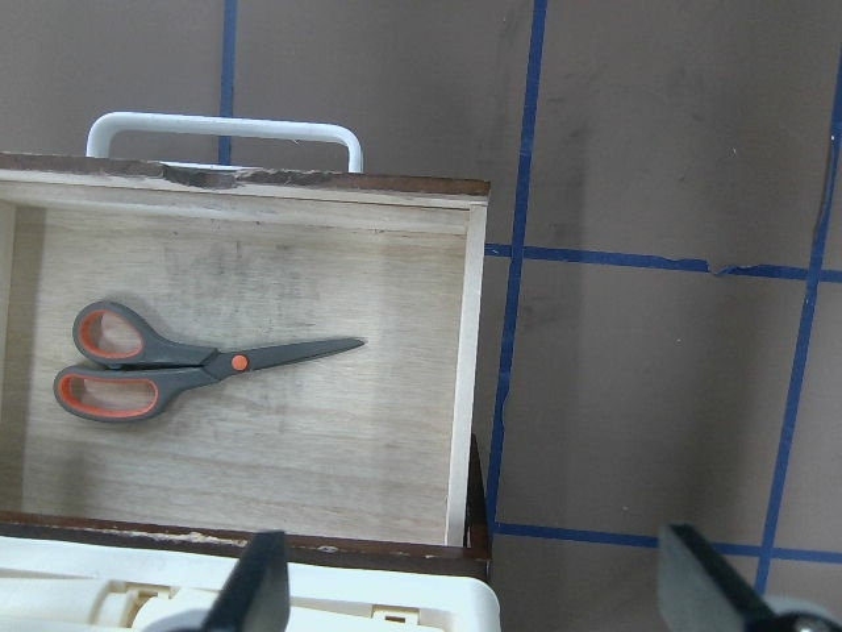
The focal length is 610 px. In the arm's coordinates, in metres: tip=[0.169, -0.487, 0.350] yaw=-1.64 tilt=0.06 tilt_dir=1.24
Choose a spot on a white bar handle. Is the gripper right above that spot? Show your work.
White bar handle: pixel (112, 124)
Going straight down, the gripper lands at: (464, 388)
Offset right in the image ≈ -0.211 m
Offset up in the image ≈ 0.161 m
Image right, in the arm's axes = (cos(yaw), sin(yaw)) = (cos(-1.64), sin(-1.64)) = (-0.069, -0.998)
Image up, in the arm's axes = (-sin(yaw), cos(yaw)) = (0.998, -0.069)
Move = offset right × image right + offset up × image up = -0.211 × (-0.069, -0.998) + 0.161 × (0.998, -0.069) = (0.175, 0.199) m
Target = tip + move = (0.169, -0.487) + (0.175, 0.199) = (0.344, -0.288) m
Length of the move = √(0.175² + 0.199²) = 0.265 m
Lined up (within 0.02 m)? 0.265 ≥ 0.02, so no
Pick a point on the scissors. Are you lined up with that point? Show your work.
Scissors: pixel (150, 369)
Going straight down, the gripper lands at: (464, 388)
Offset right in the image ≈ -0.200 m
Offset up in the image ≈ 0.009 m
Image right, in the arm's axes = (cos(yaw), sin(yaw)) = (cos(-1.64), sin(-1.64)) = (-0.069, -0.998)
Image up, in the arm's axes = (-sin(yaw), cos(yaw)) = (0.998, -0.069)
Move = offset right × image right + offset up × image up = -0.200 × (-0.069, -0.998) + 0.009 × (0.998, -0.069) = (0.023, 0.199) m
Target = tip + move = (0.169, -0.487) + (0.023, 0.199) = (0.192, -0.288) m
Length of the move = √(0.023² + 0.199²) = 0.200 m
Lined up (within 0.02 m)? 0.200 ≥ 0.02, so no
